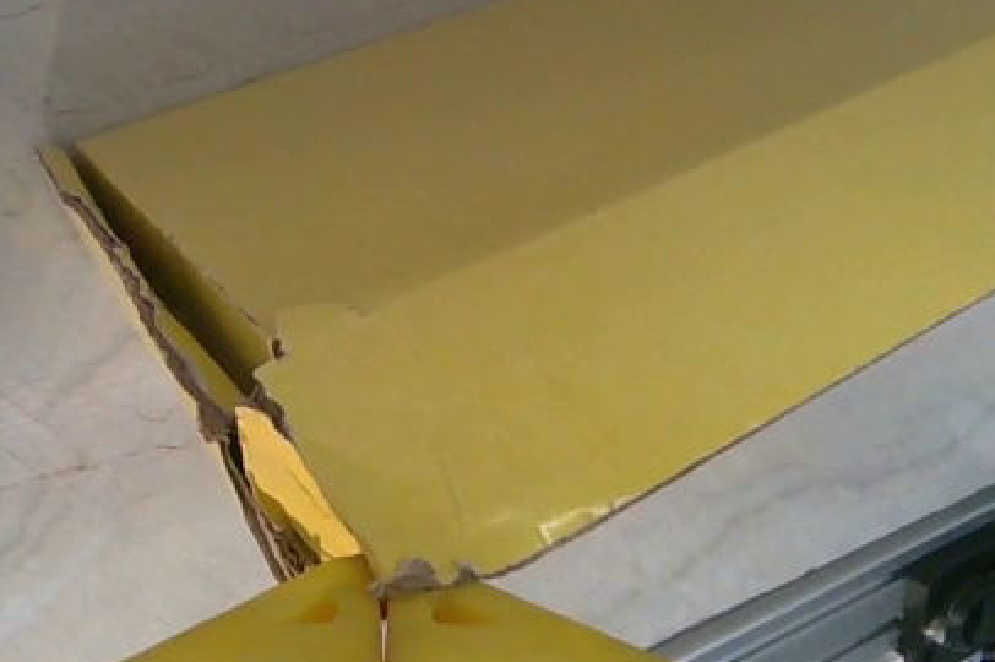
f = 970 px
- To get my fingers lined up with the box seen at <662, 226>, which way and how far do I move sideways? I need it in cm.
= 3.6 right
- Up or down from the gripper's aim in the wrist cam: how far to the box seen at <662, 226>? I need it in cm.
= 2.0 up
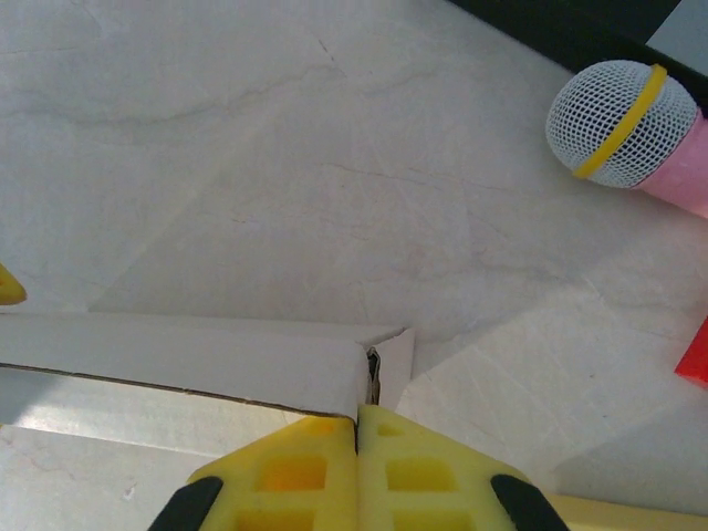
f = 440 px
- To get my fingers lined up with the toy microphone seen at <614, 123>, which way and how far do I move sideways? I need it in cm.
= 10.6 right
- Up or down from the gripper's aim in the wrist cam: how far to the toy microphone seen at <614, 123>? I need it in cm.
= 4.8 up
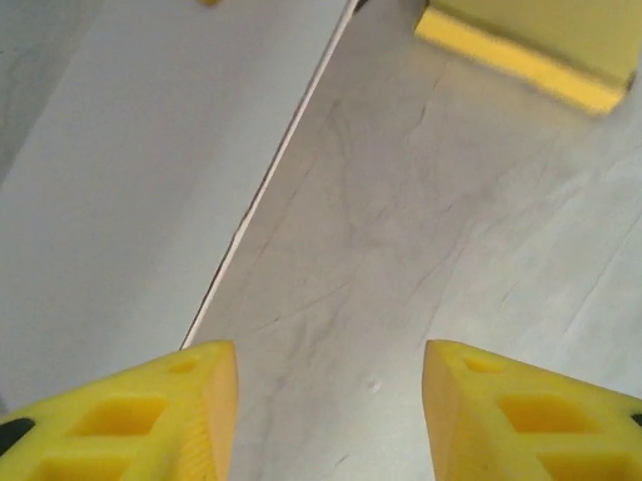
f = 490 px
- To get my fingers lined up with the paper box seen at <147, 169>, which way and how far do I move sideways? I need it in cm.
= 5.7 left
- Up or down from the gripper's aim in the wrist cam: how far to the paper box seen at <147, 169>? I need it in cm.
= 0.8 up
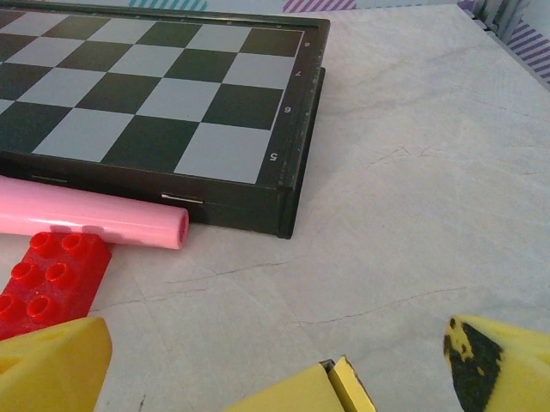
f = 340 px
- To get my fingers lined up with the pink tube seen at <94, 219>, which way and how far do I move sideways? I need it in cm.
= 9.0 left
